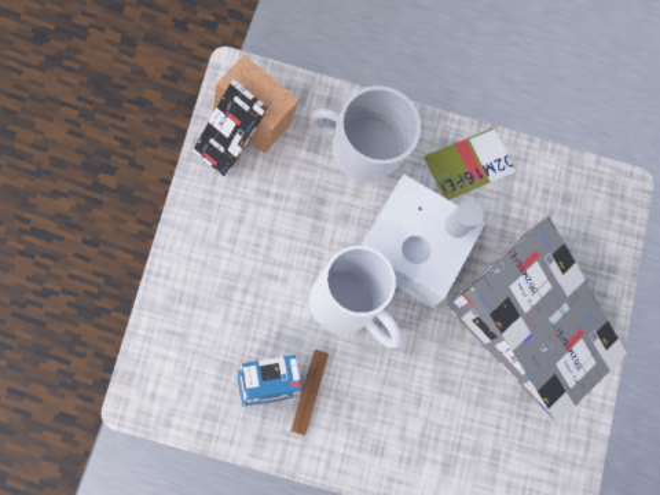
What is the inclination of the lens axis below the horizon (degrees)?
73
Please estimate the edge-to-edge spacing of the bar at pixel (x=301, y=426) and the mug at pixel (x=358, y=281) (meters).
0.022
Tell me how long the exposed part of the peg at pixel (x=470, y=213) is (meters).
0.044
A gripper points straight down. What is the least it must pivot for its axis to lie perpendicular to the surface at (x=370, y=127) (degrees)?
1
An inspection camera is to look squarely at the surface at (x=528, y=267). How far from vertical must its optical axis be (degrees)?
30
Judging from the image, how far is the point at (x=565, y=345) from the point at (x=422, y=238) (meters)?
0.178
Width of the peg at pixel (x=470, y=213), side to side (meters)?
0.026
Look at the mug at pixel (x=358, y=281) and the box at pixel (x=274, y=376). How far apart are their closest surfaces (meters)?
0.055
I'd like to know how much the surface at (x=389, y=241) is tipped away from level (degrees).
0
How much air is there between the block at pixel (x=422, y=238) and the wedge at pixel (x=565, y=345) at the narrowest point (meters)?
0.012
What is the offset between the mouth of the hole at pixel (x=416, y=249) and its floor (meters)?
0.019
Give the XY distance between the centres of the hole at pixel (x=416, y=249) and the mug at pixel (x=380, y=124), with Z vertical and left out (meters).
0.126
